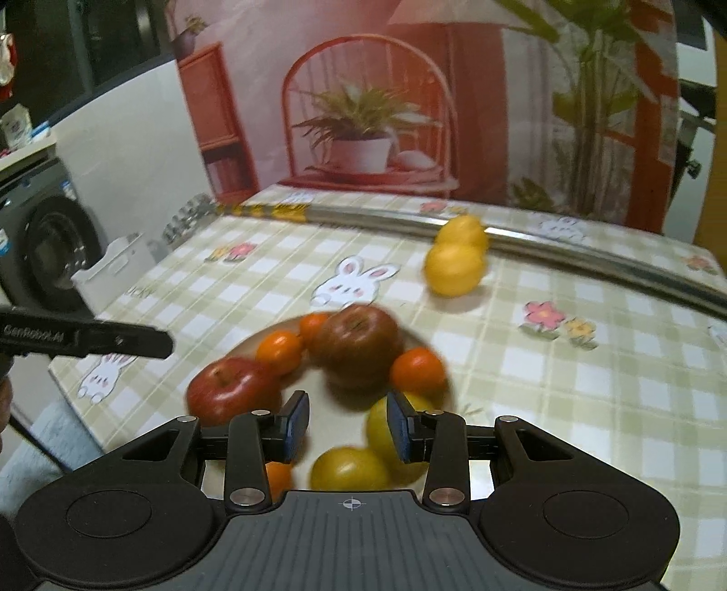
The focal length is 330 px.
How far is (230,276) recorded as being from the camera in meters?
0.439

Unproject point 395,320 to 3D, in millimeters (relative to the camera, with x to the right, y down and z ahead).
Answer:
(34, 2, 242)

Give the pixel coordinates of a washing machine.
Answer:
[50, 255]

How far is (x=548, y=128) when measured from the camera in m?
0.512

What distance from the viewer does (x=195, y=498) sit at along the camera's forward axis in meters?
0.053

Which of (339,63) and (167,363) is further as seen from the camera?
(339,63)

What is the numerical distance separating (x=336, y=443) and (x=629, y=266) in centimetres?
36.5

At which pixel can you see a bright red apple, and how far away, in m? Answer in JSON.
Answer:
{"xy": [227, 391], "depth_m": 0.205}

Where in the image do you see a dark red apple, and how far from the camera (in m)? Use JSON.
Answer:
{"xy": [357, 346], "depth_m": 0.227}

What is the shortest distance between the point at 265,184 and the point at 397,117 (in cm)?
42.6

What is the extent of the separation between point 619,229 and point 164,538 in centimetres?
60.5

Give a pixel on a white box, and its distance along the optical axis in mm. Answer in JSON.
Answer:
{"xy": [118, 264], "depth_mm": 1041}

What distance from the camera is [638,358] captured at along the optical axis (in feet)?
0.736

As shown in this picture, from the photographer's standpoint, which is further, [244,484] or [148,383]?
[148,383]

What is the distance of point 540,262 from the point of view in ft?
1.159

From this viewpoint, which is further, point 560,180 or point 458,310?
point 560,180

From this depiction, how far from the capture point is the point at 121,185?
1.168 meters

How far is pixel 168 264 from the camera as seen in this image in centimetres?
51.3

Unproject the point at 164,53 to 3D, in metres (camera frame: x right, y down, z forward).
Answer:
(-0.763, -1.093, 0.929)

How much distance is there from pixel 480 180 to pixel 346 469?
68.3 centimetres

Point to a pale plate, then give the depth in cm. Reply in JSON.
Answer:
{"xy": [339, 412], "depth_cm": 24.7}

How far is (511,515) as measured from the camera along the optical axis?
0.158 feet
